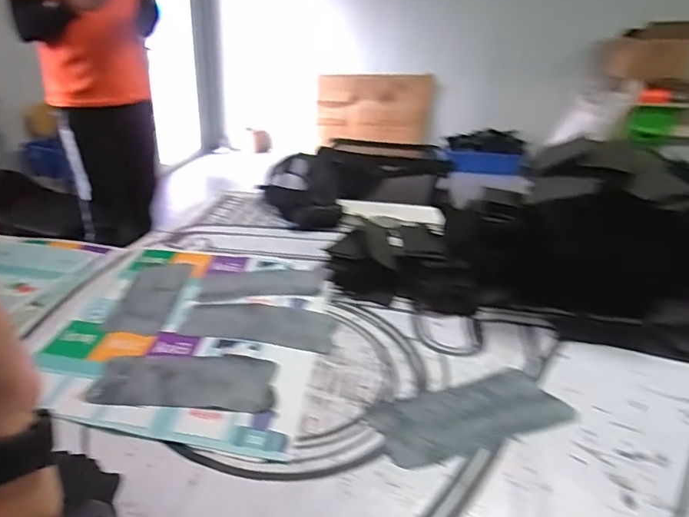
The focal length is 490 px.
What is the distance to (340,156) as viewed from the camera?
5.888 ft

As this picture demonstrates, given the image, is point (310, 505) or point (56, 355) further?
point (56, 355)

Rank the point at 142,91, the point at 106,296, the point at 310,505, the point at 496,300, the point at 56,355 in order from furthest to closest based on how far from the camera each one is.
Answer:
the point at 142,91 → the point at 496,300 → the point at 106,296 → the point at 56,355 → the point at 310,505

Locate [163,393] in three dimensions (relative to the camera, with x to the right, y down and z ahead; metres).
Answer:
(-0.219, 0.162, 0.542)

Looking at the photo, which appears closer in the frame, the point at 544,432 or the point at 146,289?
the point at 544,432

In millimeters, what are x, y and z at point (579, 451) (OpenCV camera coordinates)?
(242, 206, 540)

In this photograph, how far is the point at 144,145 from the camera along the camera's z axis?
1828 mm

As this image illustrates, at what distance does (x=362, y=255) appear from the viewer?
83.8cm

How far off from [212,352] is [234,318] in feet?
0.299

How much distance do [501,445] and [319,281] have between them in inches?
15.30

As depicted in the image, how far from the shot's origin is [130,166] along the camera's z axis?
1782 millimetres

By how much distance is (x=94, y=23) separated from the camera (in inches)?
56.94

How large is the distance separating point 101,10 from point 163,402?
4.463 ft

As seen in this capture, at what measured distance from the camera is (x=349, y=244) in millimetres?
899

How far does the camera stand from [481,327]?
0.751 meters

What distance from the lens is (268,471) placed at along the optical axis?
466 millimetres

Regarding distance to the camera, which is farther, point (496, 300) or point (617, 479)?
point (496, 300)

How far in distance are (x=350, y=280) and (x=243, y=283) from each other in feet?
0.587

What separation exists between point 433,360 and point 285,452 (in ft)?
0.849

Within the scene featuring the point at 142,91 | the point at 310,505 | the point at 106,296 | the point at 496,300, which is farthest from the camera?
the point at 142,91

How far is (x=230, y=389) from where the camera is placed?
0.564 meters

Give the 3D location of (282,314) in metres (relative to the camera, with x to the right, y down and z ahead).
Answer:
(-0.097, 0.086, 0.722)

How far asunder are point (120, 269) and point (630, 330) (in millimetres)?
810
